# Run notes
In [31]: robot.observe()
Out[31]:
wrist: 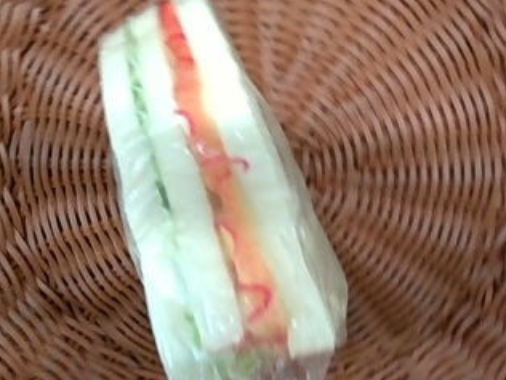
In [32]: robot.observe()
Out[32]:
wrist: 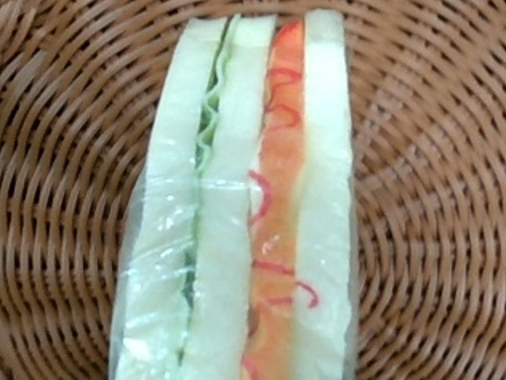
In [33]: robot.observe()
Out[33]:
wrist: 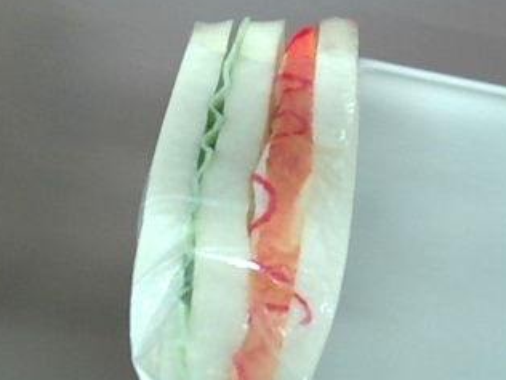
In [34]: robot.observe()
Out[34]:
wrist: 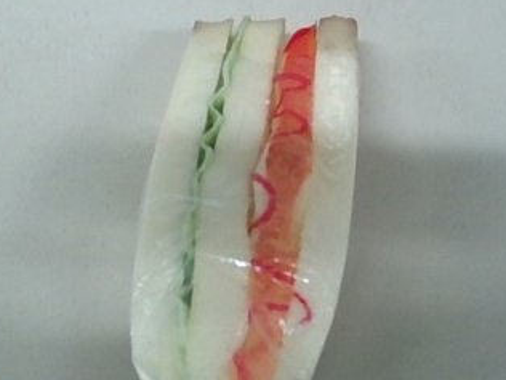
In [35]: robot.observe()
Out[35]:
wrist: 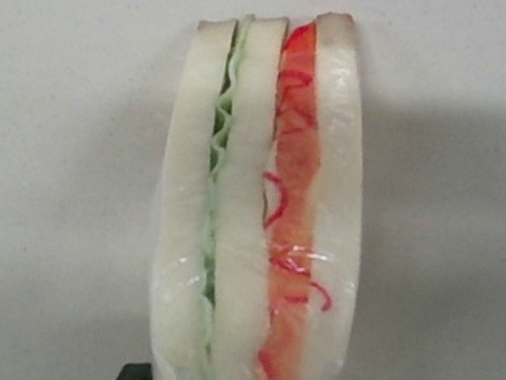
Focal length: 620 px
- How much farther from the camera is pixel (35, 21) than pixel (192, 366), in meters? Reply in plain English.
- The depth gap between pixel (192, 366) and the farther pixel (35, 21) is 0.064 m.
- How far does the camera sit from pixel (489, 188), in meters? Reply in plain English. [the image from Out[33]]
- The camera sees pixel (489, 188) at a depth of 0.284 m.
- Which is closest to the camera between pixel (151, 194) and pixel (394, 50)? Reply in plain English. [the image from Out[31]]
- Measured from the camera, the closer of pixel (151, 194) and pixel (394, 50) is pixel (151, 194).
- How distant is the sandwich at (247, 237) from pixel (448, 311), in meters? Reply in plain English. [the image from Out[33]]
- Between pixel (448, 311) and the sandwich at (247, 237), the distance is 0.204 m.
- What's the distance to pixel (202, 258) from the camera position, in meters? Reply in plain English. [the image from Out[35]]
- The depth at pixel (202, 258) is 0.132 m.
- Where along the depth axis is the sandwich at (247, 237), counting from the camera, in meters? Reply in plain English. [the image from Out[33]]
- The estimated depth of the sandwich at (247, 237) from the camera is 0.130 m.
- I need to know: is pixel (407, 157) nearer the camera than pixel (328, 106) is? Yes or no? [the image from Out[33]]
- No.
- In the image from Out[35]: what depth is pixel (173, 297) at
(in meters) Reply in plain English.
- Pixel (173, 297) is at a depth of 0.130 m.
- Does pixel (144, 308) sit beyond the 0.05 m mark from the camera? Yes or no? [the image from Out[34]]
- Yes.
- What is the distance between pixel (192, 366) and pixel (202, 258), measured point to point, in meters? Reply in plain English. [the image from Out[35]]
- Measured point to point, pixel (192, 366) and pixel (202, 258) are 0.022 m apart.
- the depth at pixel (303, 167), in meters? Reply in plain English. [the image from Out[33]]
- Pixel (303, 167) sits 0.139 m from the camera.
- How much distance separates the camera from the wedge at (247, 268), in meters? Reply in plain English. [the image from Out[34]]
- The camera sees the wedge at (247, 268) at a depth of 0.126 m.
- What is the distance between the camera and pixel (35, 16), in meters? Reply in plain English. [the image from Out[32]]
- The camera is separated from pixel (35, 16) by 0.198 m.
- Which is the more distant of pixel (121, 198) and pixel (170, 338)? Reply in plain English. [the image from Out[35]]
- Between pixel (121, 198) and pixel (170, 338), the object deeper in the scene is pixel (121, 198).
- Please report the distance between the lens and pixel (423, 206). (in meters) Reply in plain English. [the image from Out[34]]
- As far as I can tell, pixel (423, 206) is 0.211 m from the camera.
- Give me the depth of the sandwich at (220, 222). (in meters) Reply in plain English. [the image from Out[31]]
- The photo places the sandwich at (220, 222) at a depth of 0.173 m.
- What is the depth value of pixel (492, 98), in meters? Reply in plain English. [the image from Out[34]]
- Pixel (492, 98) appears at a camera distance of 0.203 m.
